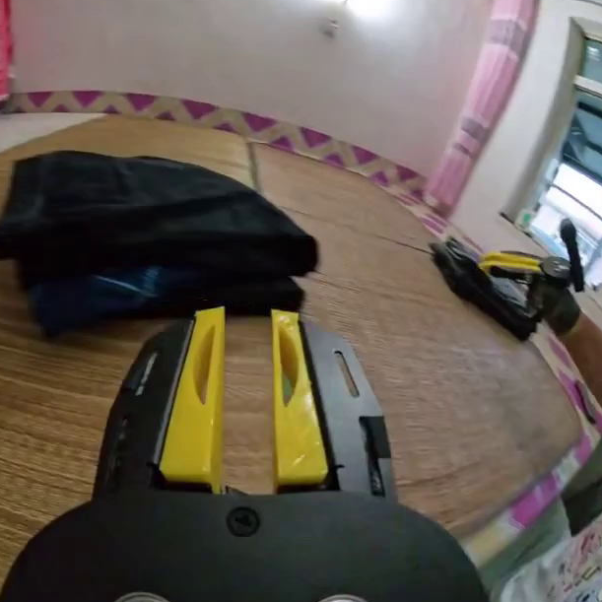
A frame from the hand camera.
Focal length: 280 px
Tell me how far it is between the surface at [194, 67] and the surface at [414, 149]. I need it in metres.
It's about 1.93 meters.
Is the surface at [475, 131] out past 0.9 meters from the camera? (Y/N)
Y
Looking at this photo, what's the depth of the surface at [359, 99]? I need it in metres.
The camera is 1.86 meters from the surface at [359, 99].
